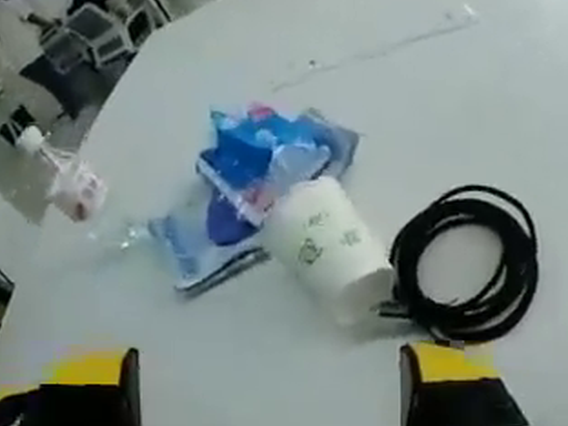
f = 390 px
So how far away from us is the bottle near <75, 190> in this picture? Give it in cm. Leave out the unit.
36.4
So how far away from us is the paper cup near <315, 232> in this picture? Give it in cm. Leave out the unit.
24.3
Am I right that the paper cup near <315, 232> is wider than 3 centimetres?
yes
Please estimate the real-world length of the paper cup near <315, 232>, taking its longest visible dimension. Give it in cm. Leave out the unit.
9.6
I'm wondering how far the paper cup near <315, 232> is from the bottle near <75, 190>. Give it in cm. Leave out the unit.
26.0
